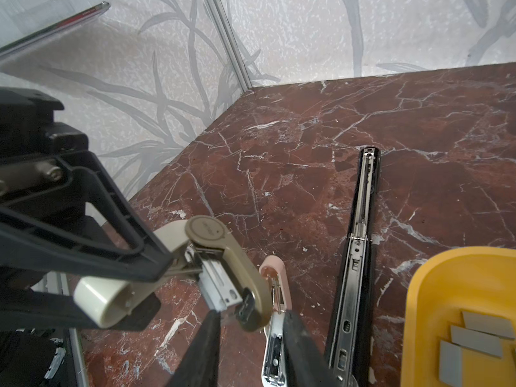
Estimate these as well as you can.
**Facing the camera, which way do I nudge the staples at column 476, row 341 so it gets nearer the long black stapler at column 355, row 268, my left or right?**
Right.

**If a push sent the staples at column 476, row 341 sliding toward the long black stapler at column 355, row 268, which direction would it head from the camera's viewpoint, right or left?**
Left.

**Which of the long black stapler at column 355, row 268 or the staples at column 476, row 341 survives longer if the picture is cropped downward from its top?**
The staples.

